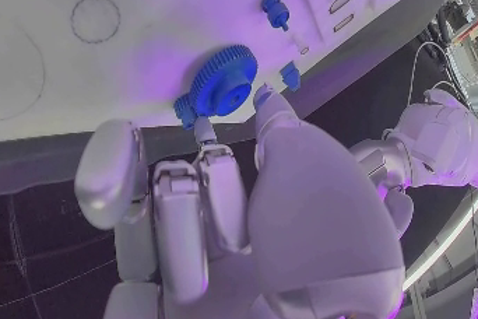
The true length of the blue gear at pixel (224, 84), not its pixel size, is 57 mm.
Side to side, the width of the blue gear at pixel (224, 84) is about 40 mm.
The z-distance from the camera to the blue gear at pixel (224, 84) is 138 mm.
